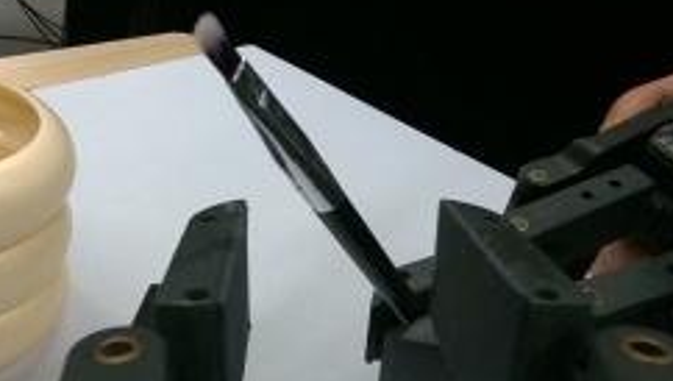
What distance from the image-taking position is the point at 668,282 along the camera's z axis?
0.470ft

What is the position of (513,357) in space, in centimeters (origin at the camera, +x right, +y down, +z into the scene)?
(2.2, 2.1, 7.8)

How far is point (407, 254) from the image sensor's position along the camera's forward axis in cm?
39.8

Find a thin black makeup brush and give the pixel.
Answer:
(304, 168)

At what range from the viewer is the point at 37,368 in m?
0.246

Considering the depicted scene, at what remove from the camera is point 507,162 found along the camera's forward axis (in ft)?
3.609

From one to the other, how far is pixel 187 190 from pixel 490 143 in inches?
31.85

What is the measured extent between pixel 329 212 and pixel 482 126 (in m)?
1.032

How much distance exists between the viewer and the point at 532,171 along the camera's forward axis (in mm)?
178

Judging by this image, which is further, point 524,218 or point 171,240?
point 171,240

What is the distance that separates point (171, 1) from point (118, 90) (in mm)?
1019

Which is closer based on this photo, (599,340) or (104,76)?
(599,340)

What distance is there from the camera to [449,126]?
1.122m

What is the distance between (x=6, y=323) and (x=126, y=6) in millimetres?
1382

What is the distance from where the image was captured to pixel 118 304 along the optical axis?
291 millimetres

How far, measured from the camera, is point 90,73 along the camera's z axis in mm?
534

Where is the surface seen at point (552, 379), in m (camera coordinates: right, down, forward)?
(0.027, 0.024, 0.078)

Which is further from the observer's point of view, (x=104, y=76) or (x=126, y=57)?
(x=126, y=57)
